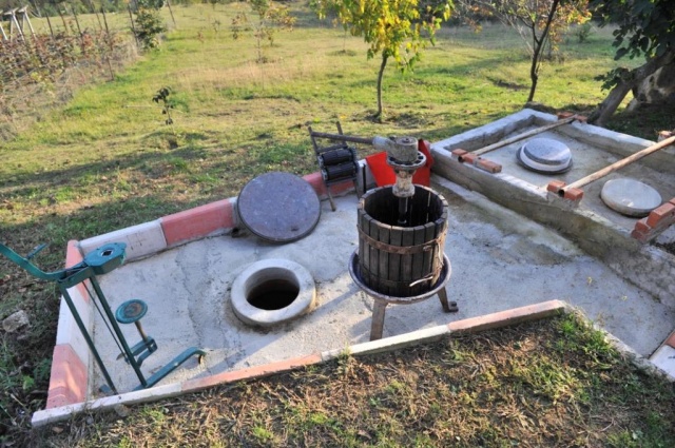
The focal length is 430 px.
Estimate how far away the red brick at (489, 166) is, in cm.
557.8
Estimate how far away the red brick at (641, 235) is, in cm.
422.7
